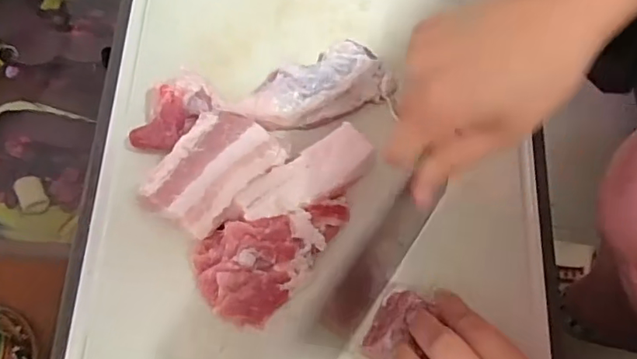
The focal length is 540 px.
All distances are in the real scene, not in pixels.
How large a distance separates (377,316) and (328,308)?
3.0cm

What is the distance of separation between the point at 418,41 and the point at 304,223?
12.9 cm

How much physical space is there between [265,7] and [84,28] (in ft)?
0.774

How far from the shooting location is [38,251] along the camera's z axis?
1.192 feet

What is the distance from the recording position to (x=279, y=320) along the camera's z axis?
327 mm

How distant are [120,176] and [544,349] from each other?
29.1 cm

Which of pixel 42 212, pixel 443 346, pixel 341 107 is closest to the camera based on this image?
pixel 443 346

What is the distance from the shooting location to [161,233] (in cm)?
34.3

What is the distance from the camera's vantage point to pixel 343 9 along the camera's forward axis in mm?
403

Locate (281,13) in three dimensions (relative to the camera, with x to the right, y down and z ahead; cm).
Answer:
(-2.7, -12.2, 40.2)

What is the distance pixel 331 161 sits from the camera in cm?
33.0

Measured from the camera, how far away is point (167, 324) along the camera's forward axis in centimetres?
32.8

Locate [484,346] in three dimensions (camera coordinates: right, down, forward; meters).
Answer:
(0.081, 0.081, 0.266)

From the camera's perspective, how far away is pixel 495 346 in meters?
0.267

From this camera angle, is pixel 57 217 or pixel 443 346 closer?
pixel 443 346

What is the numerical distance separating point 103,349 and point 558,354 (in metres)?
0.514

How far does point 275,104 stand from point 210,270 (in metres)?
0.113

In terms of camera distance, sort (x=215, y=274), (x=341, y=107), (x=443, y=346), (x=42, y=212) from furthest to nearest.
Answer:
(x=42, y=212), (x=341, y=107), (x=215, y=274), (x=443, y=346)

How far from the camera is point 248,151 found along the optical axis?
0.327 m

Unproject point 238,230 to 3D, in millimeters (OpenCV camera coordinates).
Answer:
(-46, 29, 312)

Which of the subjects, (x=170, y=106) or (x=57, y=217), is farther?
(x=57, y=217)

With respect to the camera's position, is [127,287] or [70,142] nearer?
[127,287]

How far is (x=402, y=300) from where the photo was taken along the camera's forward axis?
0.322 metres
